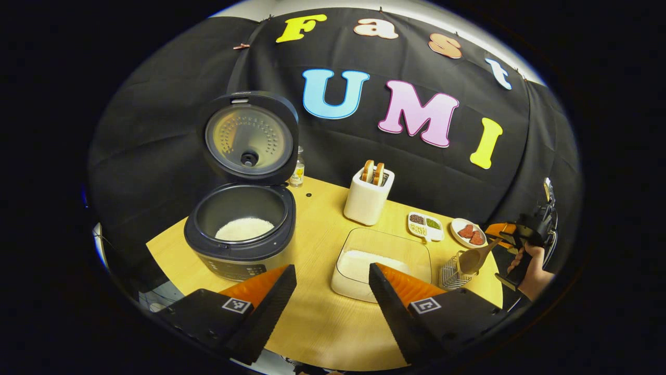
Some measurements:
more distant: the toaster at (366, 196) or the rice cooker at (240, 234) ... The toaster
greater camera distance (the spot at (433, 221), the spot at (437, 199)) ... The spot at (437, 199)
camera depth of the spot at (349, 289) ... 272 millimetres
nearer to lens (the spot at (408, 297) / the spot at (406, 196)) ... The spot at (408, 297)
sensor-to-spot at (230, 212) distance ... 368 millimetres
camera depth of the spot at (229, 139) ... 300 millimetres
